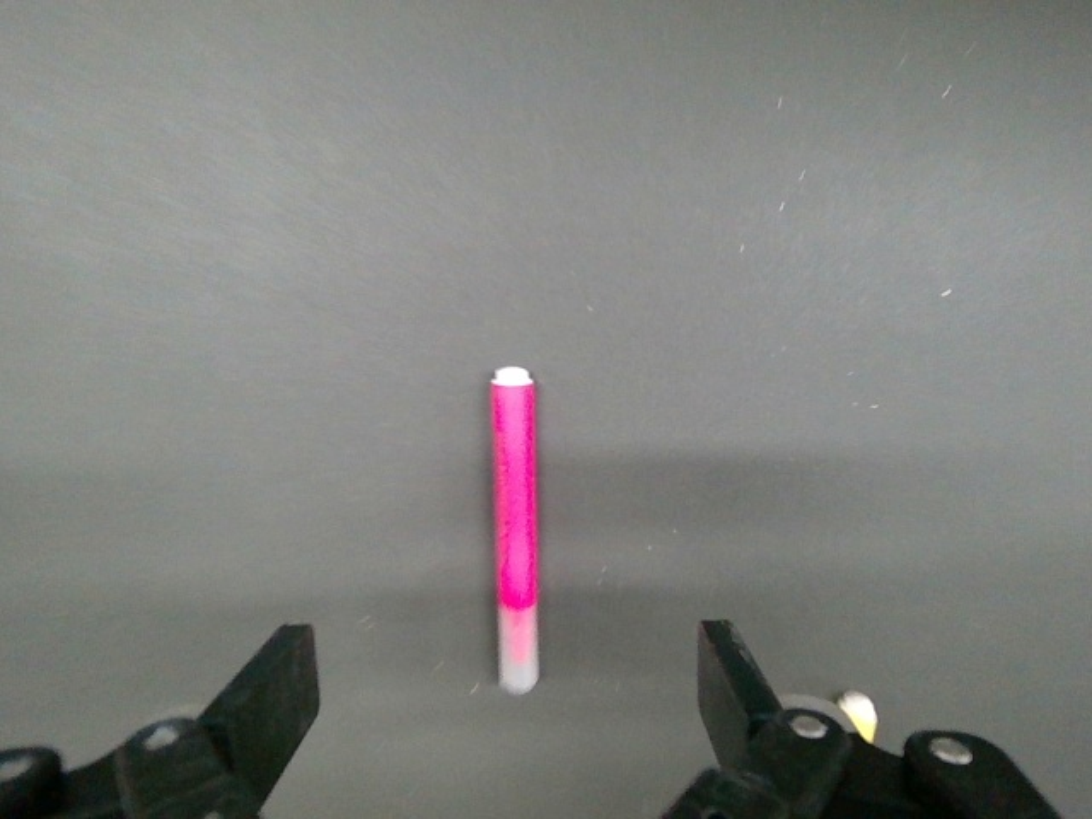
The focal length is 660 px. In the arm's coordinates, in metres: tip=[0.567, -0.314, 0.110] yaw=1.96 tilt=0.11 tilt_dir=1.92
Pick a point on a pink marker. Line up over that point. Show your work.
Pink marker: at (514, 388)
Going straight down, the gripper lands at: (497, 543)
Gap right in the picture ≈ 0.008 m
Gap up in the picture ≈ 0.065 m
Picture right, in the arm's axes = (cos(yaw), sin(yaw)) = (cos(1.96), sin(1.96)) = (-0.379, 0.925)
Picture up, in the arm's axes = (-sin(yaw), cos(yaw)) = (-0.925, -0.379)
Move = gap right × picture right + gap up × picture up = 0.008 × (-0.379, 0.925) + 0.065 × (-0.925, -0.379) = (-0.063, -0.017) m
Goal = tip + move = (0.567, -0.314) + (-0.063, -0.017) = (0.504, -0.331) m
Length of the move = √((-0.063)² + (-0.017)²) = 0.065 m
Already lined up (within 0.02 m)? 0.065 ≥ 0.02, so no
